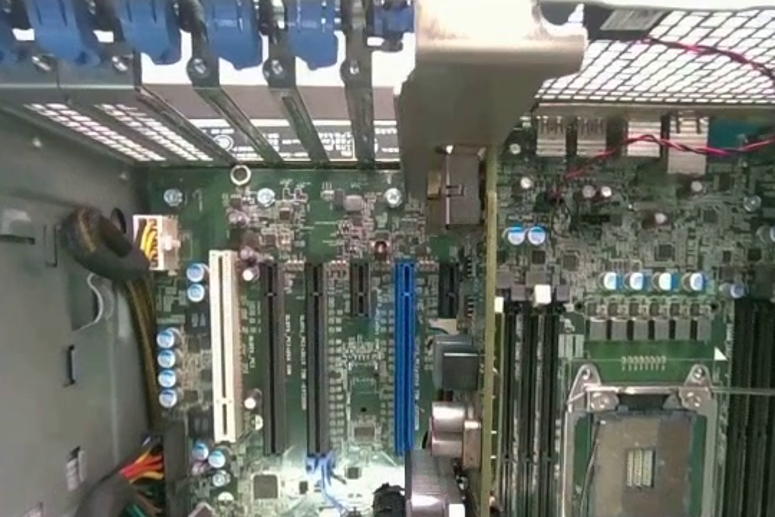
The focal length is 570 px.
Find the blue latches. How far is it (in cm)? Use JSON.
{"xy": [233, 35], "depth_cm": 13.6}
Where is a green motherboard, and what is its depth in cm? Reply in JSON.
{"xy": [333, 241], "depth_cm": 26.0}
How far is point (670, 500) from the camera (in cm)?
27.6
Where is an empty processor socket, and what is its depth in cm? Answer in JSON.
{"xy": [658, 463], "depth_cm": 27.4}
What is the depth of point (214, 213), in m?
0.26
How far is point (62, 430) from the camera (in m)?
0.20
